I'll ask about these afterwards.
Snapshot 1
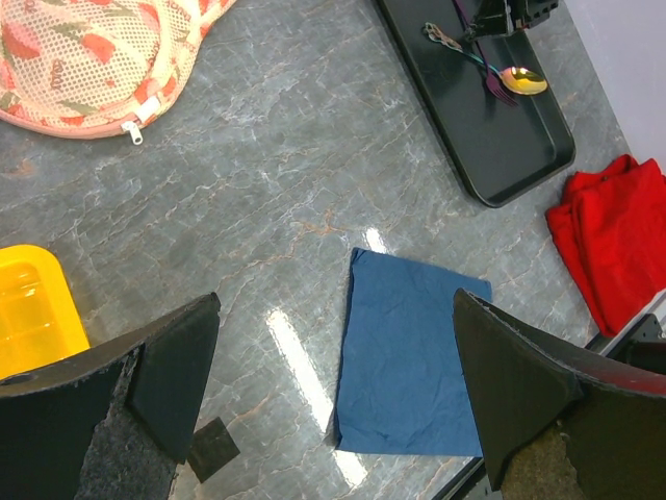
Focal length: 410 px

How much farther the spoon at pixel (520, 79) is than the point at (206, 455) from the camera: 9.7 inches.
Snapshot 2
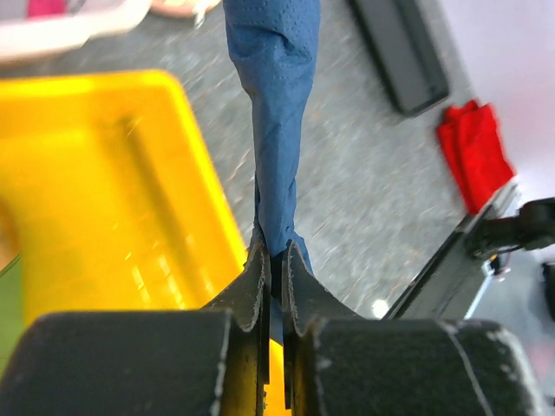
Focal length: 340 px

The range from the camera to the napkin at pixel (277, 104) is 4.0 inches.
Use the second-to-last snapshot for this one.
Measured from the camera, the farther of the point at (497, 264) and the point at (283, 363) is the point at (497, 264).
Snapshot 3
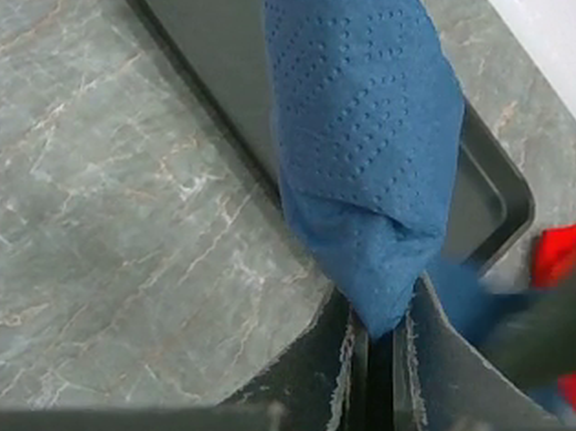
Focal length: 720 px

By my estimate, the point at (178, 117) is 19.3 inches from the camera.
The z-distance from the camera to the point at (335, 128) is 3.8 inches.
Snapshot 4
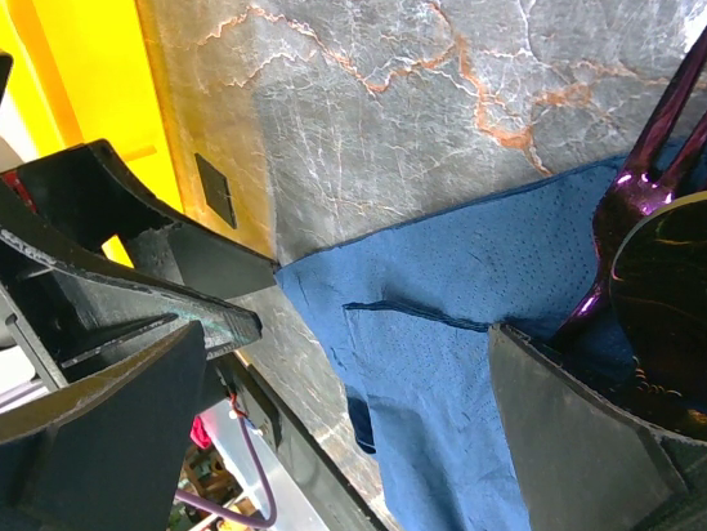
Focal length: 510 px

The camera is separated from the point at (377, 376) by 8.0 inches.
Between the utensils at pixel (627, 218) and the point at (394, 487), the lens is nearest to the utensils at pixel (627, 218).
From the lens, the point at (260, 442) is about 21.0 inches away.
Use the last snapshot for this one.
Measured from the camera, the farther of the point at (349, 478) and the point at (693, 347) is the point at (349, 478).
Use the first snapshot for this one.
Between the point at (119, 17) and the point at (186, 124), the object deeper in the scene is the point at (186, 124).
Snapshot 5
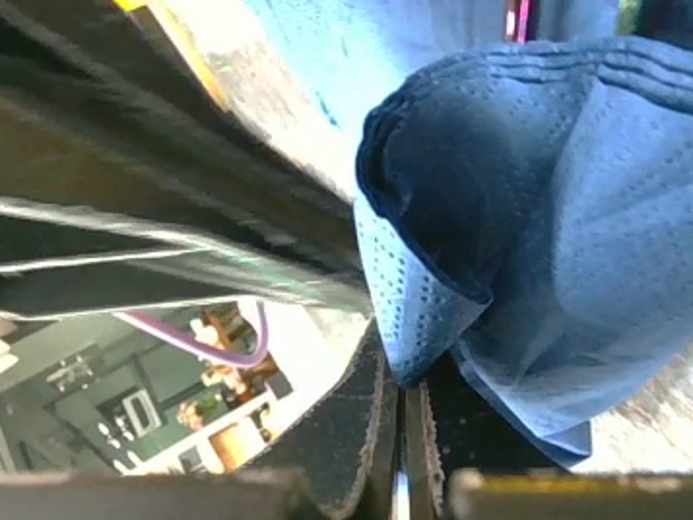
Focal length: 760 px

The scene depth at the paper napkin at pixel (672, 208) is 3.0 inches.
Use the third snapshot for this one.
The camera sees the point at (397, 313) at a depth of 4.2 inches.
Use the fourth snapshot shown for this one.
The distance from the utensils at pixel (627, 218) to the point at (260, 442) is 19.8 inches.
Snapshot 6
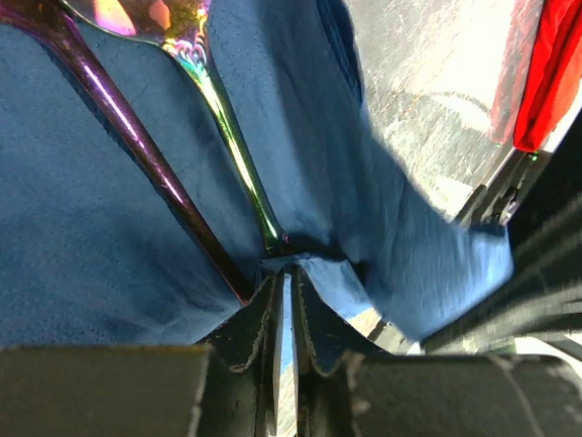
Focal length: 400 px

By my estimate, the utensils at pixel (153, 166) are 3.6 inches from the camera.
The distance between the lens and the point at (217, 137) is 4.0 inches.
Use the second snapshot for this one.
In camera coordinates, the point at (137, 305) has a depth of 11.3 inches.
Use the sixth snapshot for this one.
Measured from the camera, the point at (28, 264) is 3.2 inches away.
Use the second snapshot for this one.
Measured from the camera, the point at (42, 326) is 1.4 inches away.
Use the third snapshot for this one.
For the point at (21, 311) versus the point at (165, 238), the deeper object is the point at (165, 238).
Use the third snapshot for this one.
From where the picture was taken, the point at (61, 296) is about 15.8 inches away.
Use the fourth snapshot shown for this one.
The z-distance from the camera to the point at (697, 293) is 3.5 inches.
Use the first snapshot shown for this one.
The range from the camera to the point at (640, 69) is 26.8 inches.
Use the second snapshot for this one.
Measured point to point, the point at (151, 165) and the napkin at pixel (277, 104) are 9.5 inches apart.
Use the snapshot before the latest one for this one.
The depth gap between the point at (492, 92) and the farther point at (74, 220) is 1.4 inches.
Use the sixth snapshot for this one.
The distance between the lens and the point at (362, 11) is 5.1 inches.
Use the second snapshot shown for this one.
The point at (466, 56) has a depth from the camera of 34.3 inches.
